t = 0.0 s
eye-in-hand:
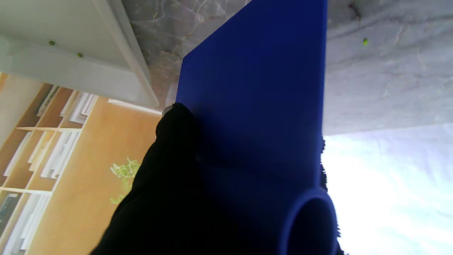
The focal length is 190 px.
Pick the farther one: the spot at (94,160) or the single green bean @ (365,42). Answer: spot at (94,160)
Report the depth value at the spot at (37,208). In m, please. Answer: 0.338
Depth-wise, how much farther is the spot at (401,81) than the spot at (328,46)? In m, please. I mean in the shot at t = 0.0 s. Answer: 0.023
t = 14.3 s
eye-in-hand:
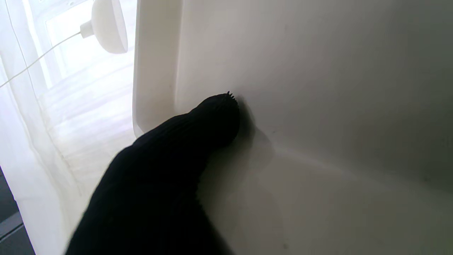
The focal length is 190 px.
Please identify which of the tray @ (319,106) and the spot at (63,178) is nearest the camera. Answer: tray @ (319,106)
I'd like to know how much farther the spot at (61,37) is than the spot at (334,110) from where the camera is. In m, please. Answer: 0.318
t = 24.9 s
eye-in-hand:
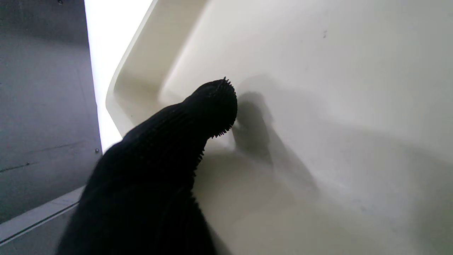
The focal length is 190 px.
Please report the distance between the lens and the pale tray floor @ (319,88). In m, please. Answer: 0.094
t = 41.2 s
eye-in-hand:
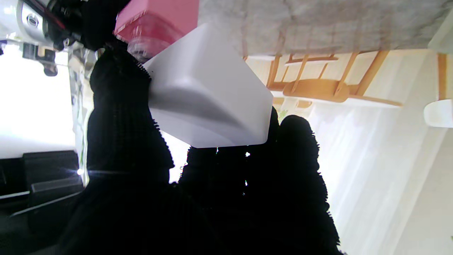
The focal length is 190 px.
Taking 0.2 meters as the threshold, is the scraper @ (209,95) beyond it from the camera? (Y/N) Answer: N
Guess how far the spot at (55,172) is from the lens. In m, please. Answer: 3.062
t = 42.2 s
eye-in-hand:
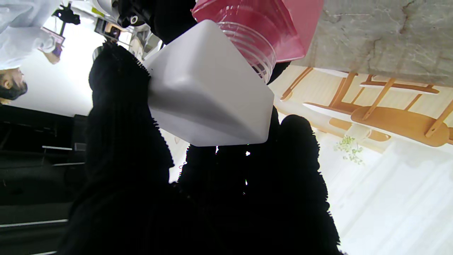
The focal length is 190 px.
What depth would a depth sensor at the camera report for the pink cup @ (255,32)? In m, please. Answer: 0.114
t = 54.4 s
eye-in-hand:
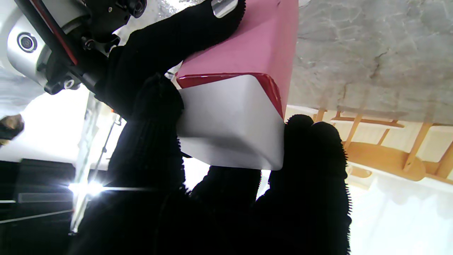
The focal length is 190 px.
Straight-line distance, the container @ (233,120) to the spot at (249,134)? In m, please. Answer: 0.010
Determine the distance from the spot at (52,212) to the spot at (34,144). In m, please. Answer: 1.028
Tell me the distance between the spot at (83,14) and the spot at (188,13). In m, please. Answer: 0.092
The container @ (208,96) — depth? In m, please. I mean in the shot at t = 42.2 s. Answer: 0.074
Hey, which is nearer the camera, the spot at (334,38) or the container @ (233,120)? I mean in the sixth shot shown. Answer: container @ (233,120)
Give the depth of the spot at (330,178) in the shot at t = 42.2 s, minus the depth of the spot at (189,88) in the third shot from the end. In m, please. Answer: 0.362
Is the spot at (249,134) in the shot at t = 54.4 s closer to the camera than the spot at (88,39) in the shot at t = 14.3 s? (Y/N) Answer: Y
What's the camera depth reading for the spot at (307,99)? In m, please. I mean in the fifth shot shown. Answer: 0.606
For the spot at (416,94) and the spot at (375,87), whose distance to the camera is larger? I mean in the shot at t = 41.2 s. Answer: spot at (375,87)
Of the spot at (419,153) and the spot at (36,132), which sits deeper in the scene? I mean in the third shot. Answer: spot at (36,132)
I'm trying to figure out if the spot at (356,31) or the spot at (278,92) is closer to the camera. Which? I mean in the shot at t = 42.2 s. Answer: spot at (356,31)
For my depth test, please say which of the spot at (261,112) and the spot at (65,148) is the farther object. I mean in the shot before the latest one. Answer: spot at (65,148)
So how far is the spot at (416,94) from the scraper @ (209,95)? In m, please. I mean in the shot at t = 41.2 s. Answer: 0.440
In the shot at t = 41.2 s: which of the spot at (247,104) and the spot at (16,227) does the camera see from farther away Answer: spot at (16,227)
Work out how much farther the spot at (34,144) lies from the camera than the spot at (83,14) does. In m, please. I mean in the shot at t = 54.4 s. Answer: 2.688
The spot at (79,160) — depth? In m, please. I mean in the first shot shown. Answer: 0.387
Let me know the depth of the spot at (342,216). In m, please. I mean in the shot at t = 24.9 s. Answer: 0.085
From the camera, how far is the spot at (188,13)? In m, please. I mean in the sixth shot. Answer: 0.100
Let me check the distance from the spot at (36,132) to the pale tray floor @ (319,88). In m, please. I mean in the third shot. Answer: 2.770
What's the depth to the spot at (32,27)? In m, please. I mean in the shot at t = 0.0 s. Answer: 0.198
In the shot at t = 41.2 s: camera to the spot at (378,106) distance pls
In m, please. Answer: 0.372
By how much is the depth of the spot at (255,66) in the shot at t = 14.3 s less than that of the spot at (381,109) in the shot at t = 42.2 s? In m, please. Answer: 0.329
